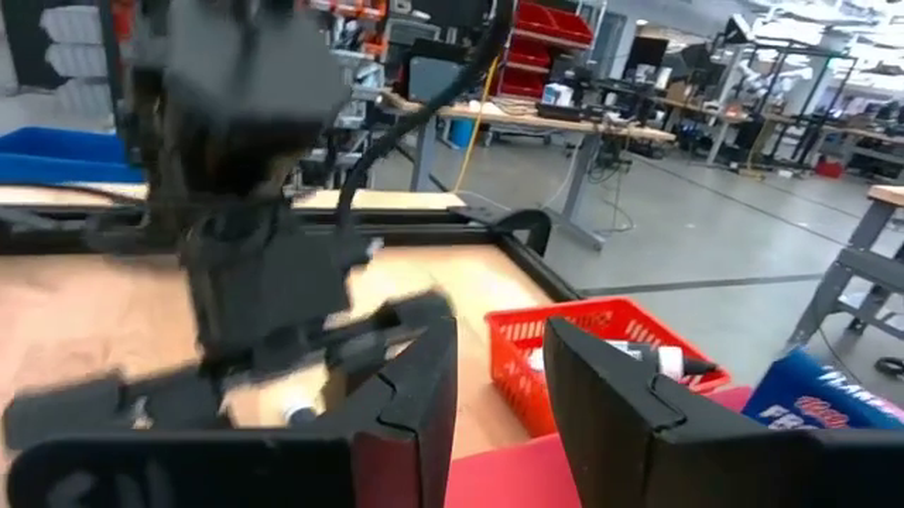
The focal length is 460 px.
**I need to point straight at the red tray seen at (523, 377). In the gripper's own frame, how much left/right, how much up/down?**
Right: 3.6 centimetres and down: 13.1 centimetres.

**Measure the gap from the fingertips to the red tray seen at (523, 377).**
21.5 centimetres.

